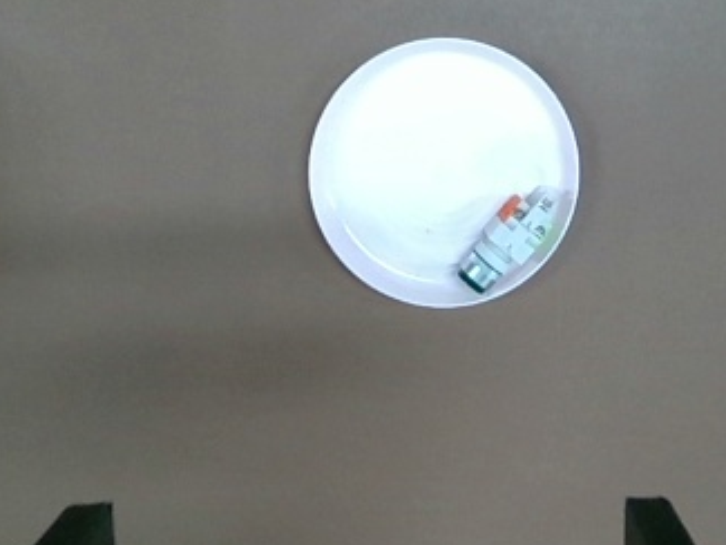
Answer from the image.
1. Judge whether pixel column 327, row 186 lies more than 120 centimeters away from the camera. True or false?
False
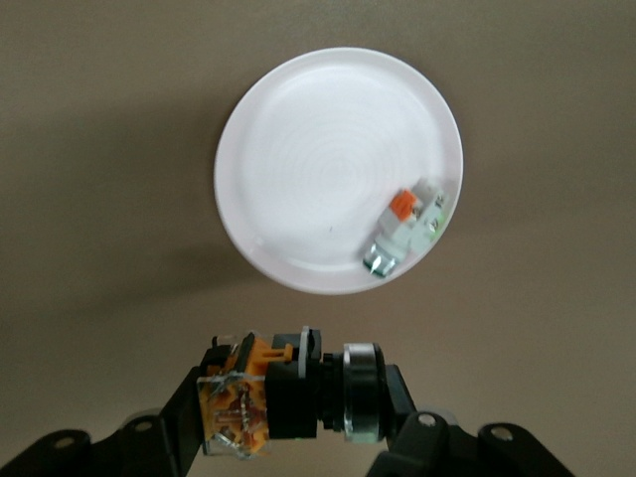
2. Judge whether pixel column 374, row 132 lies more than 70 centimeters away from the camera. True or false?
False
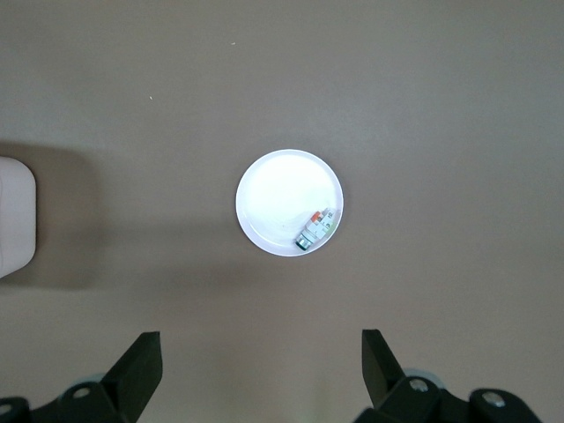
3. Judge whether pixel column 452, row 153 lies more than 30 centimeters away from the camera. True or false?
True
